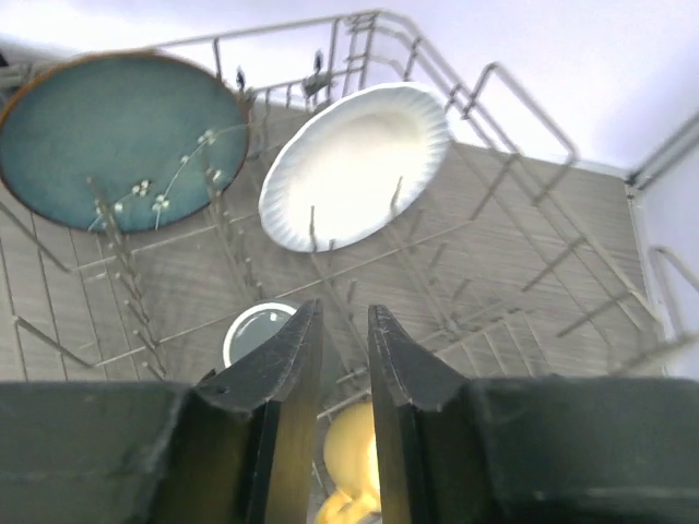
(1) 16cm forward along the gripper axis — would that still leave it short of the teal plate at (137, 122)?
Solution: Yep.
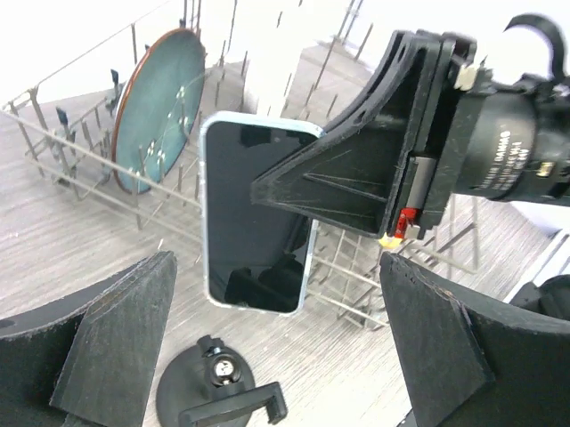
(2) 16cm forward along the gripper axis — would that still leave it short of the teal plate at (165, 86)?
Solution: Yep.
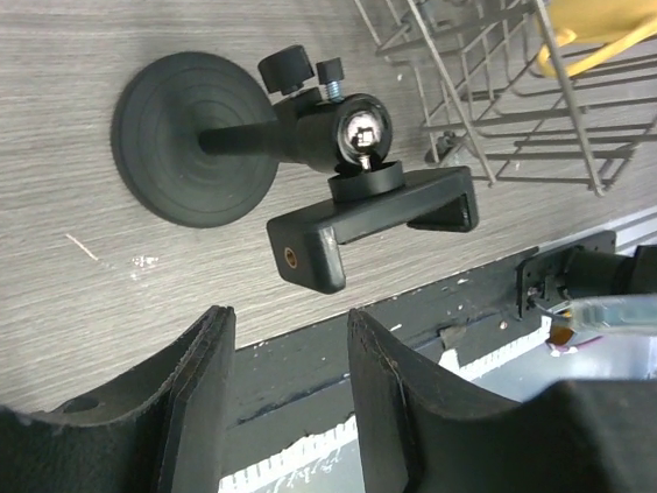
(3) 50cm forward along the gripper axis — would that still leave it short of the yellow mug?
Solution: Nope.
